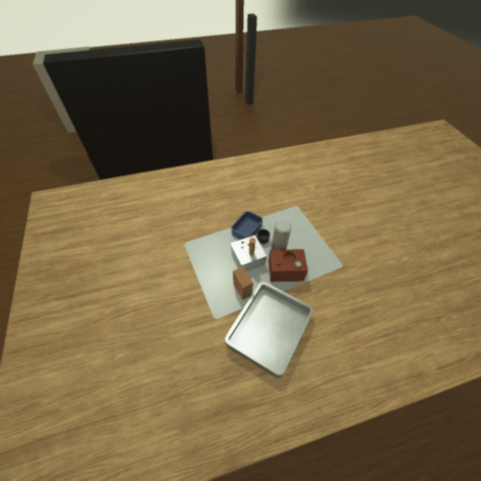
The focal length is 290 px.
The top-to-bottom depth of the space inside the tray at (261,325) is 3.4 centimetres.
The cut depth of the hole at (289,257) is 1.2 centimetres.
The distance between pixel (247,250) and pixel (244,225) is 15.5 centimetres.
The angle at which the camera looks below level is 53°.
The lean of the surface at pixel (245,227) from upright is 89°.
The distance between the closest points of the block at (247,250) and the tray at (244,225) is 1.7 centimetres.
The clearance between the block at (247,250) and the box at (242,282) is 2.3 centimetres.
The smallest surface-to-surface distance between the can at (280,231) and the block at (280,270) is 1.9 centimetres.
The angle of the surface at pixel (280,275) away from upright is 1°.
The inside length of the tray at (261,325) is 20.1 centimetres.
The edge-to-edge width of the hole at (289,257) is 4.0 centimetres.
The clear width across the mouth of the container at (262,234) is 4.0 centimetres.
